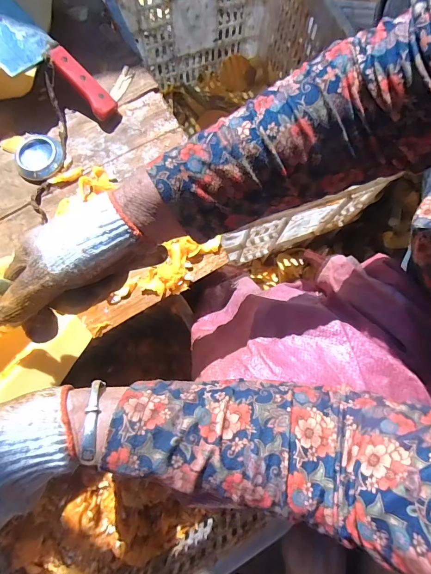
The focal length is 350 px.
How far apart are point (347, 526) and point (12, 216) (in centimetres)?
45.7

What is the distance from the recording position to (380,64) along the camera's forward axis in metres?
0.216

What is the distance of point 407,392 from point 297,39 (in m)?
0.674

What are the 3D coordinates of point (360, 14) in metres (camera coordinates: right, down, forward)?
(0.242, -0.454, 0.576)

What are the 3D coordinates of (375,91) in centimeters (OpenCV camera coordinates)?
(10.4, -12.7, 22.6)

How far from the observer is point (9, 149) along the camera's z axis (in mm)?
443

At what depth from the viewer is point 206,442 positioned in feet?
0.774

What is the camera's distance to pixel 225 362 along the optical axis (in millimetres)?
352

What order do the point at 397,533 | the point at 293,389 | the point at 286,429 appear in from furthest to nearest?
the point at 293,389, the point at 286,429, the point at 397,533

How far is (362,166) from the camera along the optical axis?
0.885 ft

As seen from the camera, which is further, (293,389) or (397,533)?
(293,389)

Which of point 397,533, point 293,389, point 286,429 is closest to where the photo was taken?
point 397,533

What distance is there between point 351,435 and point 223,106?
0.777 metres

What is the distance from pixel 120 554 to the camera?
52.7 centimetres

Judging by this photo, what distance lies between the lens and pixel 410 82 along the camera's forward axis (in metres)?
0.207

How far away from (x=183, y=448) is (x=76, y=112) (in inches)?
17.07

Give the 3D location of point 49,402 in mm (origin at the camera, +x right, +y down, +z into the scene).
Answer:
(-107, 74, 222)

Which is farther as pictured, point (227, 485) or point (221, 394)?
point (221, 394)

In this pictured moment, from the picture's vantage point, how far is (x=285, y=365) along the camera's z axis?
13.21 inches

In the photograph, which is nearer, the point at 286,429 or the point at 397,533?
the point at 397,533

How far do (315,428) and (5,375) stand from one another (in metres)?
0.247

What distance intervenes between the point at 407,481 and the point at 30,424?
0.730 feet

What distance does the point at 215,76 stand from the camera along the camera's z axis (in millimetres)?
813
